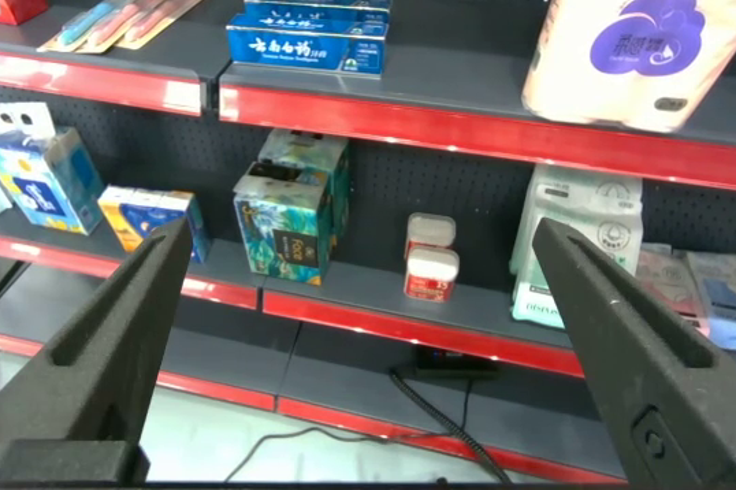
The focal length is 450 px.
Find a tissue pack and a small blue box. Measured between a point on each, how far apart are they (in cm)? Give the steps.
Tissue pack: pixel (282, 200), depth ≈ 66.2 cm
Small blue box: pixel (315, 44), depth ≈ 49.7 cm
Difference in the image plane ≈ 16.5 cm
Depth difference = 66.2 - 49.7 = 16.5 cm
Total distance = √(difference in the image plane² + depth difference²) = √(16.5² + 16.5²) = 23.3 cm
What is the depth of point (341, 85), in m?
0.49
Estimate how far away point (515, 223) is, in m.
0.90
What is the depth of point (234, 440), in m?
1.03
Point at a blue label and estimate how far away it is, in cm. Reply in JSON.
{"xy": [36, 197], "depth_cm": 77.8}
